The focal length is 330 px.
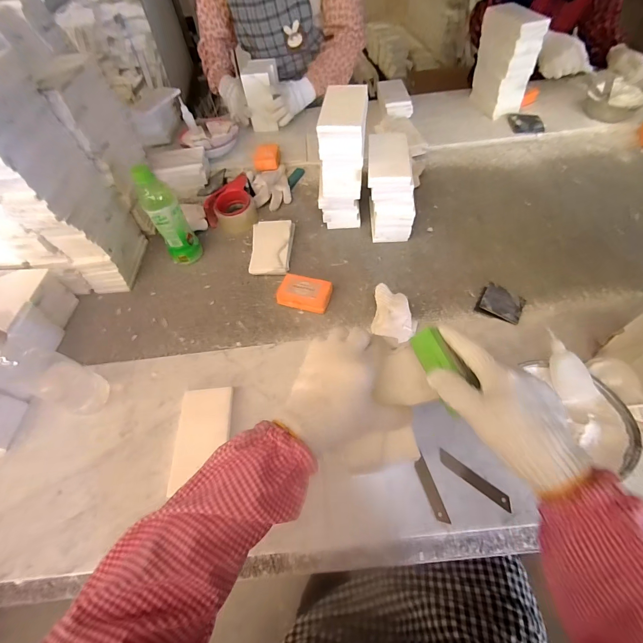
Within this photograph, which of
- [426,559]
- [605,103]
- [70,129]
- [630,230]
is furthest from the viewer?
[605,103]

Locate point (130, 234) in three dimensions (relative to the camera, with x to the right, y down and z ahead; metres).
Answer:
(-0.428, -0.194, 0.731)

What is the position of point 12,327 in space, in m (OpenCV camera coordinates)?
(-0.503, 0.009, 0.530)

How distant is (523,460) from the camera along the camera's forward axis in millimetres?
266

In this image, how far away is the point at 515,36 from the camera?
0.805 m

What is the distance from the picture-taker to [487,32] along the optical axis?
35.30 inches

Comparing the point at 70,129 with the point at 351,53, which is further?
the point at 351,53

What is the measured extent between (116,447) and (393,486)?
1.361ft

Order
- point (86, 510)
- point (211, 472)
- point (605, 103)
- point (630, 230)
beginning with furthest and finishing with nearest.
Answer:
point (605, 103)
point (630, 230)
point (86, 510)
point (211, 472)

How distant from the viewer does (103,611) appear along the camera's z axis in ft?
0.687

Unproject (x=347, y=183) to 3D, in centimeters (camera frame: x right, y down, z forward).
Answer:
(5.1, -27.3, 64.3)

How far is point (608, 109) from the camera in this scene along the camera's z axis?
2.938 feet

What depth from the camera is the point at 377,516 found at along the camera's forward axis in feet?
1.387

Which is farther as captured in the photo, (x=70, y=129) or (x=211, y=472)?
(x=70, y=129)

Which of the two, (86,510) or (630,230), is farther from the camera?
(630,230)

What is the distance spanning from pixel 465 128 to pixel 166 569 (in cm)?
114.9

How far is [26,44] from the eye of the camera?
0.585 meters

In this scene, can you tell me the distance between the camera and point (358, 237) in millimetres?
727

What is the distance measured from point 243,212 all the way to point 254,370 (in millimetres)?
405

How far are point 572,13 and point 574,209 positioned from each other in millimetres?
917

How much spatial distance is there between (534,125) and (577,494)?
3.355 ft

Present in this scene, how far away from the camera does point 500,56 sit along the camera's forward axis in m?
0.866

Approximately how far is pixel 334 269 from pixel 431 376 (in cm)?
38.7
